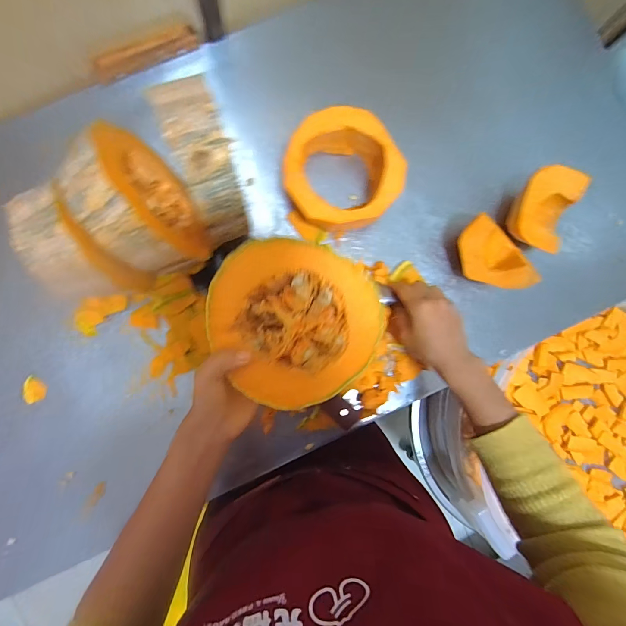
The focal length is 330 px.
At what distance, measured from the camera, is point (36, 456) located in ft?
1.44

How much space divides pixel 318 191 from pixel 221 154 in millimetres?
228

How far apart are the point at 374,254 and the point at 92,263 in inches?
14.22

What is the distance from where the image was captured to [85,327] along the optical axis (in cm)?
44.4

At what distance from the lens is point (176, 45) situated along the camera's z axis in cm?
46.9

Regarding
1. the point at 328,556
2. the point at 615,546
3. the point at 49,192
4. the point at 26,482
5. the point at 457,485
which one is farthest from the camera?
the point at 457,485

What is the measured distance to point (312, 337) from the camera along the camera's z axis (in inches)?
11.58

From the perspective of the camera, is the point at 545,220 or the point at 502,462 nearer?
the point at 502,462

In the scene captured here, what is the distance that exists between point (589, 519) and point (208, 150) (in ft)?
1.58

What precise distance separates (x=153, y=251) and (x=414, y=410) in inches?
24.70

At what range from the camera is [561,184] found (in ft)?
1.54

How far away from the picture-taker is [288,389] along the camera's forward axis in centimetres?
29.9

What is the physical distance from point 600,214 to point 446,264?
271 millimetres

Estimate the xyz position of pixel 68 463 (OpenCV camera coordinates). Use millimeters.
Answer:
(-335, 205, 441)

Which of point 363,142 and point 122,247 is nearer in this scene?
point 122,247

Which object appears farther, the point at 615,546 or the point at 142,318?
the point at 142,318

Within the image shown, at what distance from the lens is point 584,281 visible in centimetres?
52.7

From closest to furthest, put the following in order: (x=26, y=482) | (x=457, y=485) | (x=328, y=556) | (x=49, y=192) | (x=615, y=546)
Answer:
(x=328, y=556) < (x=615, y=546) < (x=49, y=192) < (x=26, y=482) < (x=457, y=485)

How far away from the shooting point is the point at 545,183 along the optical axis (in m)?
0.47

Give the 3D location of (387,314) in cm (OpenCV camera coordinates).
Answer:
(10.5, 0.2, 47.5)

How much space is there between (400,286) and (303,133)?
0.24 m

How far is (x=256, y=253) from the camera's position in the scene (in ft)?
0.94

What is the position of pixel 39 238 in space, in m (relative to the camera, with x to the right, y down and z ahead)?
(-0.273, -0.074, 0.324)
